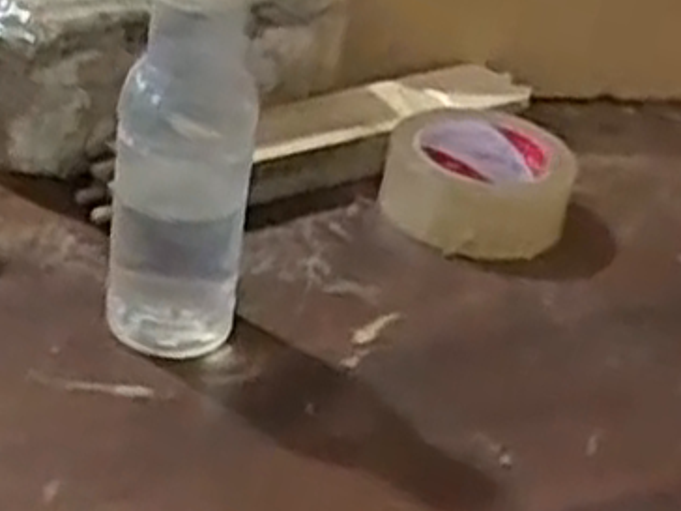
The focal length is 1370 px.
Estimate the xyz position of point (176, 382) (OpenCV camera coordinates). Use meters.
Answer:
(-0.079, 0.061, 0.656)

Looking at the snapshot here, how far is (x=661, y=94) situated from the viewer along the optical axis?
1.019 metres

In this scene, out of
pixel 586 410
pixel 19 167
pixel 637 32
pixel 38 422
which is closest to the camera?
pixel 38 422

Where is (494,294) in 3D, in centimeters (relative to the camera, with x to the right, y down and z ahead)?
(8.4, 2.2, 76.0)

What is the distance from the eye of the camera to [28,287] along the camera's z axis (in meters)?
0.697

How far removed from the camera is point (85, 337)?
67.0 cm

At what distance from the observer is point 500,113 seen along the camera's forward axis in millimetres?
853

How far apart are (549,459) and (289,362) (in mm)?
134

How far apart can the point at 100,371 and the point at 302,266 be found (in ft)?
0.484

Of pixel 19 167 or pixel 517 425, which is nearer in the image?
pixel 517 425

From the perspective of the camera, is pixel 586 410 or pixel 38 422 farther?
pixel 586 410

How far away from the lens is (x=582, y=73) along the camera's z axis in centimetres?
98.3

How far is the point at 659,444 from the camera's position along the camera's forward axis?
26.60 inches

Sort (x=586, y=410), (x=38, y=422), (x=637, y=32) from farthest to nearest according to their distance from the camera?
(x=637, y=32)
(x=586, y=410)
(x=38, y=422)

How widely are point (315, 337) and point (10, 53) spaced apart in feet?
0.734

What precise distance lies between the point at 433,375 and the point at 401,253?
114 mm

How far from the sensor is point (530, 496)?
624mm

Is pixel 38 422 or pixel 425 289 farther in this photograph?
pixel 425 289

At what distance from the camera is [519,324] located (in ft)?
2.424

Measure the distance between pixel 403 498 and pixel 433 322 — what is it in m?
0.143

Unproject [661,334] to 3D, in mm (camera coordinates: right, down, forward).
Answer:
(172, 43, 759)

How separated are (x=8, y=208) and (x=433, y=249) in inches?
9.54

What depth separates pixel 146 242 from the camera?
2.196ft
